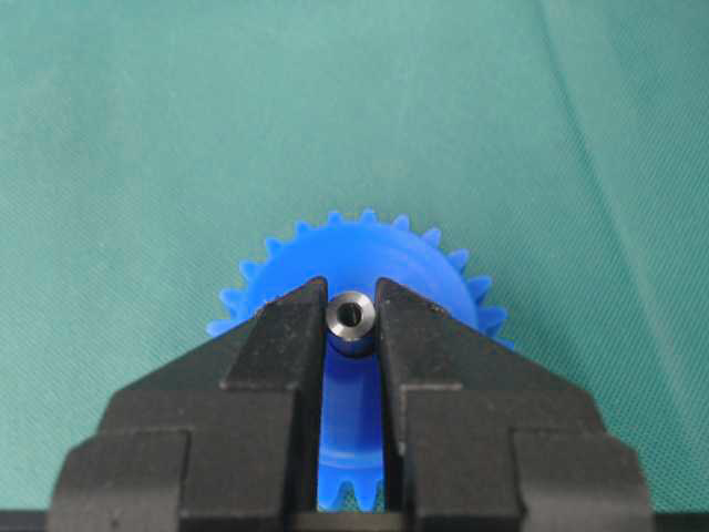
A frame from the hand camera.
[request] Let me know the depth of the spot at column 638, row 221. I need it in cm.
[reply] 22.8 cm
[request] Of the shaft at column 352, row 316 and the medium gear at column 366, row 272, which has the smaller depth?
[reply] the shaft
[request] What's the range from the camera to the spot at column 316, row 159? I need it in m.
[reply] 0.240 m
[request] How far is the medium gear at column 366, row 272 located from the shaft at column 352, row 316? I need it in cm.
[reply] 3.3 cm
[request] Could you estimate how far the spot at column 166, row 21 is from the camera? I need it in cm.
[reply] 26.4 cm
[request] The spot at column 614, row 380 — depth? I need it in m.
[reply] 0.209 m
